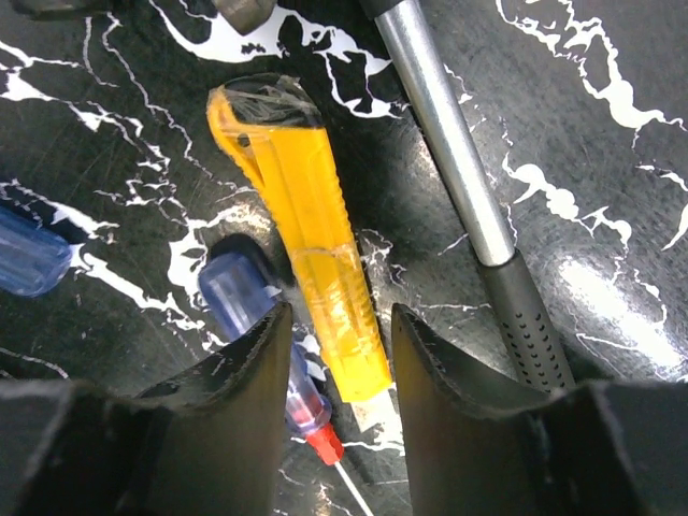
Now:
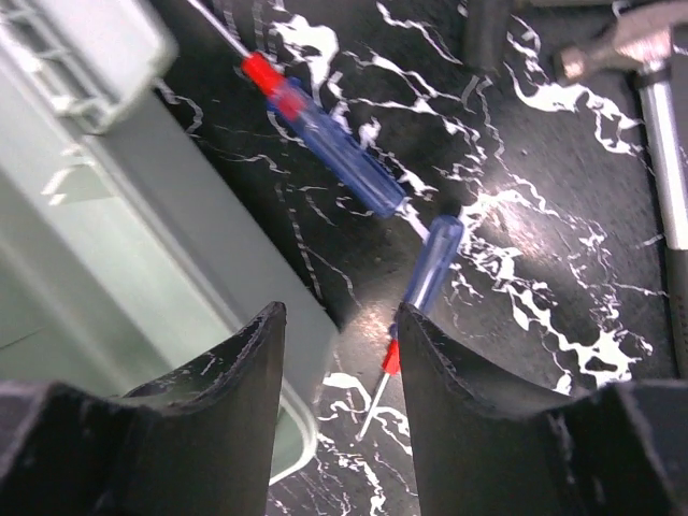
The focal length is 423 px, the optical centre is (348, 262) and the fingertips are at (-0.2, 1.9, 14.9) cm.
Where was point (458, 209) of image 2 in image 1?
[163, 247]
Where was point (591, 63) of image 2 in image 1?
out of view
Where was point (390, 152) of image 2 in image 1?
[12, 178]
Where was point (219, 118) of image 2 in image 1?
out of view
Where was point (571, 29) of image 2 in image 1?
out of view
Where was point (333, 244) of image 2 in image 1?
[15, 330]
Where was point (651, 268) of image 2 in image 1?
[465, 277]
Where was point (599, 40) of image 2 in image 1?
out of view
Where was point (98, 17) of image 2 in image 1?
out of view
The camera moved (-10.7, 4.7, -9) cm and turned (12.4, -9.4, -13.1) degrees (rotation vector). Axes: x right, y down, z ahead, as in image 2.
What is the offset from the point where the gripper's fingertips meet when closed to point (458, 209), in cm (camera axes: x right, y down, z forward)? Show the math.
In image 1: (163, 247)
Lens distortion: small
Without the rotation = (163, 247) rotated by (-12.4, 9.4, 13.1) degrees = (237, 305)
Disparity in x = 237 - 458 = -221 px
Pixels from centre = 237 - 348 = -111 px
Depth = (focal length * move right - pixels from centre * move ahead) / disparity = (423 * (-10.7) - (-111) * (-9)) / (-221) = (-4526.1 - 999) / (-221) = -5525.1 / (-221) = 25.0 cm
Right of the camera = (x - centre x) * depth / focal length = (458 - 348) * 25.0 / 423 = 6.5 cm
Down from the camera = (y - centre y) * depth / focal length = (209 - 262) * 25.0 / 423 = -3.1 cm
From the fingertips = (right, down, depth) - fingertips = (6.5, -3.1, 25.0) - (-0.2, 1.9, 14.9) = (6.7, -5.0, 10.1) cm
Would the fingertips close on that exact spot? no
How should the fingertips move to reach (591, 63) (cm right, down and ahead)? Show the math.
In image 1: out of view, so can't triangulate
Estimated depth ≈ 20.0 cm
Right of the camera ≈ 11.7 cm
Down from the camera ≈ -9.5 cm
From the fingertips = (right, down, depth) - fingertips = (11.7, -9.5, 20.0) - (-0.2, 1.9, 14.9) = (11.9, -11.4, 5.1) cm
Would the fingertips close on that exact spot? no
